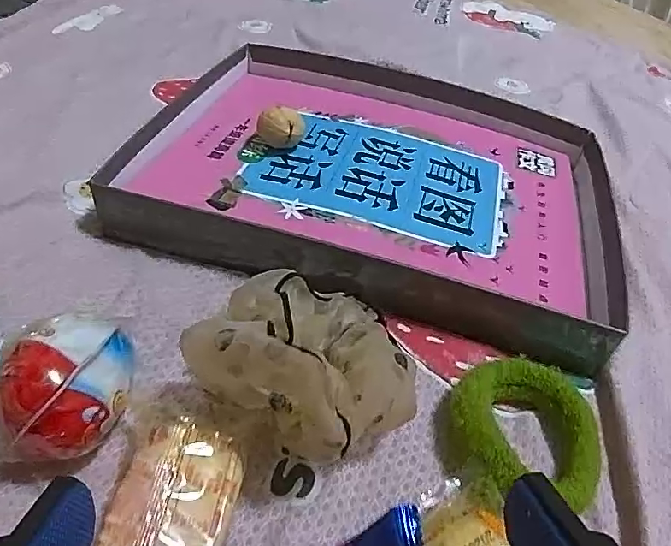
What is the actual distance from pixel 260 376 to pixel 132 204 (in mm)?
157

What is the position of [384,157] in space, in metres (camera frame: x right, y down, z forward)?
(0.035, -0.082, 0.364)

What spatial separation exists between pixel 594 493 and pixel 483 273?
0.142 metres

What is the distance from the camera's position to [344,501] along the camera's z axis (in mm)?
183

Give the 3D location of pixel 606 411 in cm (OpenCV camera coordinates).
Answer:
(13.5, 6.4, 22.8)

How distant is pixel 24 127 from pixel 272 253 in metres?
0.257

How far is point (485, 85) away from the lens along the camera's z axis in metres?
0.470

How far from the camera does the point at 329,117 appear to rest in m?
0.401

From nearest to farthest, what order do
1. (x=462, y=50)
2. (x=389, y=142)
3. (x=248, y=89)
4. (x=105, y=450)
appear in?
1. (x=105, y=450)
2. (x=389, y=142)
3. (x=248, y=89)
4. (x=462, y=50)

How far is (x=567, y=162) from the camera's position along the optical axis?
1.294 ft

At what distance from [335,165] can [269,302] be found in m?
0.179

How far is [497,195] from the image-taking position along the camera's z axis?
1.151 feet

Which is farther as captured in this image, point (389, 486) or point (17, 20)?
point (17, 20)

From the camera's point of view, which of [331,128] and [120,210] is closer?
[120,210]

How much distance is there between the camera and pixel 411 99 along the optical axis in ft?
1.385

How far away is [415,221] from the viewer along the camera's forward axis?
31.8cm

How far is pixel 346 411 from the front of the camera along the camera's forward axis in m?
0.168

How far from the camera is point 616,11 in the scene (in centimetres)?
107.9

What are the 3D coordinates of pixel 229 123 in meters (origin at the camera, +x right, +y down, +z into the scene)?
(-0.078, -0.114, 0.381)

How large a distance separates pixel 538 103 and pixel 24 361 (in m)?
0.463

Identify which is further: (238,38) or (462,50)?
(462,50)

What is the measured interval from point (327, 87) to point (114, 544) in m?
0.389

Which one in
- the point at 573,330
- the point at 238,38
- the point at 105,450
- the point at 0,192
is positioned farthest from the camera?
the point at 238,38
